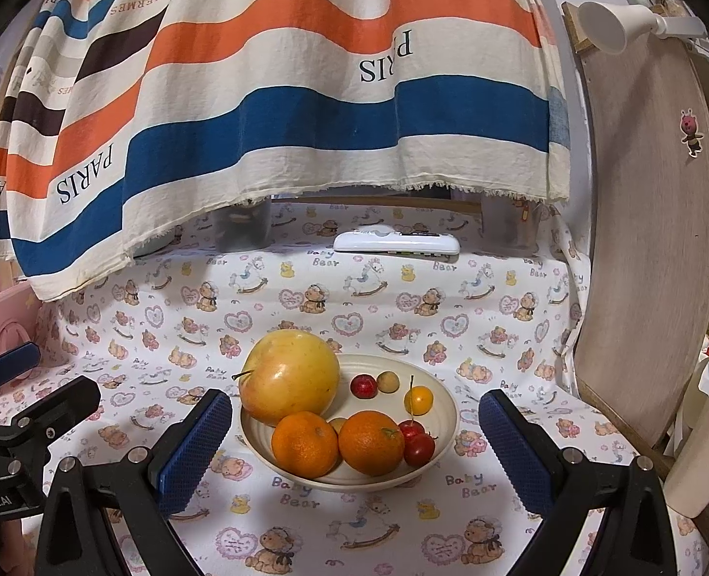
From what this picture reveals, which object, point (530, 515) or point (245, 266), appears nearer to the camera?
point (530, 515)

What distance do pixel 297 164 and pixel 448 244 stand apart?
0.177m

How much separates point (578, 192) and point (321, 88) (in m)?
0.364

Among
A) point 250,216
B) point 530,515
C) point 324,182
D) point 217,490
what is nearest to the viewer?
point 530,515

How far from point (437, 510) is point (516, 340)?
0.822ft

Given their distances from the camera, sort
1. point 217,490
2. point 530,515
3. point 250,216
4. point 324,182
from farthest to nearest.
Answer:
point 250,216 → point 324,182 → point 217,490 → point 530,515

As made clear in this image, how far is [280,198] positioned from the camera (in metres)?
0.452

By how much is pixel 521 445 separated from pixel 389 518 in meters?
0.143

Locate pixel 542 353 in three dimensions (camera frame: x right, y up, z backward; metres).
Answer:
(0.265, -0.088, -0.352)

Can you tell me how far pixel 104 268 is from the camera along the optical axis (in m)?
0.279

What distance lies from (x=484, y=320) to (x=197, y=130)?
40.0 cm

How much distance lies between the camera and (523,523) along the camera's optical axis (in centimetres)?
13.1

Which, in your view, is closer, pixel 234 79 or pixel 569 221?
pixel 234 79

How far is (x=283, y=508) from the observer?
0.159 m

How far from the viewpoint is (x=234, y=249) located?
0.349 metres

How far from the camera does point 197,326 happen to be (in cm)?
34.1

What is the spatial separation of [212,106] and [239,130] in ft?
0.193

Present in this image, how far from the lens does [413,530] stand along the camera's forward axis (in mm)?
143

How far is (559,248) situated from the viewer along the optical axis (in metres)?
0.340

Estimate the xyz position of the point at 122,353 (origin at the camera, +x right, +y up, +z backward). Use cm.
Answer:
(-35.8, -9.5, -34.7)

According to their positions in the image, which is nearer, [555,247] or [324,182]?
[324,182]

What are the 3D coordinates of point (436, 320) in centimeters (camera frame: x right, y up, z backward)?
(9.9, -3.9, -34.8)

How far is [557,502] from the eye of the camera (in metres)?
0.042
